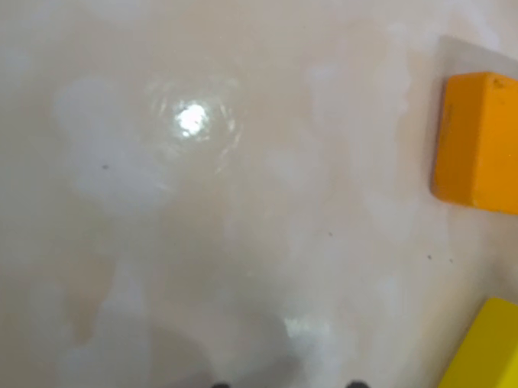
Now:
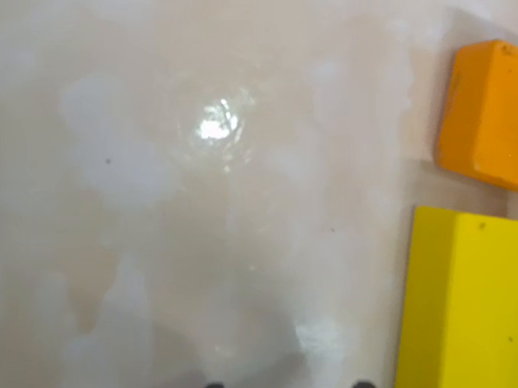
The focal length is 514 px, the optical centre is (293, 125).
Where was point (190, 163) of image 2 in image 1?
[188, 168]
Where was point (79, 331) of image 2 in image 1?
[74, 341]
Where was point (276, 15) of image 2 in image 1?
[274, 17]
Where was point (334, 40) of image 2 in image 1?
[332, 42]
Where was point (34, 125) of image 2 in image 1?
[28, 129]
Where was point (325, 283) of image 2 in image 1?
[322, 287]
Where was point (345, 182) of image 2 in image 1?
[342, 185]
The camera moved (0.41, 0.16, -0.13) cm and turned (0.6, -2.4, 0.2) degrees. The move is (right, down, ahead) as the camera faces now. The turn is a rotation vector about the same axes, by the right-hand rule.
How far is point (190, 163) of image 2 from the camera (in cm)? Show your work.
Same point in image 1: (188, 168)
Lens distortion: small
Without the rotation = (188, 168) rotated by (-0.6, 2.4, -0.2) degrees = (210, 173)
Parallax in x = 210 − 190 = 20 px
Pixels from centre = 210 − 293 = -83 px
Depth = (focal length × move right − pixels from centre × move ahead) / parallax = (514 × 0.41 − (-83) × (-0.13)) / 20 = (210.74 − 10.79) / 20 = 199.95 / 20 = 10.0 cm
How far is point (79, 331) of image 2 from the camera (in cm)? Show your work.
Same point in image 1: (74, 341)
Lens distortion: small, but non-square pixels can throw off triangulation
Depth ≈ 8.9 cm
